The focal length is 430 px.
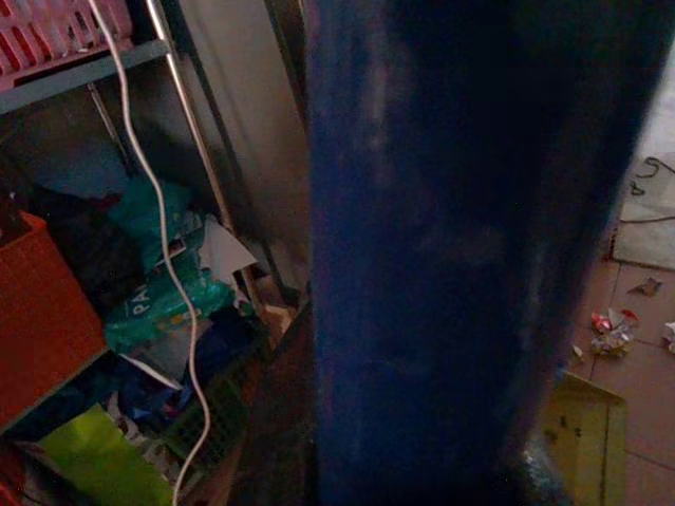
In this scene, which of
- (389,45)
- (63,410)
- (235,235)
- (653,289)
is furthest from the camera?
(653,289)

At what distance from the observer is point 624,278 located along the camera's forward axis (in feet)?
3.745

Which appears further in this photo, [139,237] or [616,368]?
[616,368]

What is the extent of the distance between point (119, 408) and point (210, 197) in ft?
1.402

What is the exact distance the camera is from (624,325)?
1019 mm

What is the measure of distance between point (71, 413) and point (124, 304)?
0.628ft

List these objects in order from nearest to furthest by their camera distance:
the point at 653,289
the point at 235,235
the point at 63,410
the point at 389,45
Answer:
1. the point at 389,45
2. the point at 63,410
3. the point at 235,235
4. the point at 653,289

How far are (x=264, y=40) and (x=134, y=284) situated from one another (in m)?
0.444

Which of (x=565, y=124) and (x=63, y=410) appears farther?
(x=63, y=410)

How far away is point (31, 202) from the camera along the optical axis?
26.64 inches

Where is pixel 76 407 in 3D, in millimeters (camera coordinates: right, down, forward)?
(-421, 249, 694)

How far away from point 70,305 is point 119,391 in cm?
21.5

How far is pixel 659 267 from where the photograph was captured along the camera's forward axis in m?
1.139

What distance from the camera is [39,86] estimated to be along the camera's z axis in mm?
553

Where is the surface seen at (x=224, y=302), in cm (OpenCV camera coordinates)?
(-19.1, 8.4, 72.9)

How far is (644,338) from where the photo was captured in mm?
987

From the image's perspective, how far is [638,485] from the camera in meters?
0.767

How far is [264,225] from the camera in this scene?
92.4 cm

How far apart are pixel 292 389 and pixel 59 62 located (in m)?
0.674

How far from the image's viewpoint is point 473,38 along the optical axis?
0.126 ft

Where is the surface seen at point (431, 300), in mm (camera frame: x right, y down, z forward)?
(11, 5, 49)

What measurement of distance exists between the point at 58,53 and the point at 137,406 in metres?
0.568

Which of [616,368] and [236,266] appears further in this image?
[616,368]
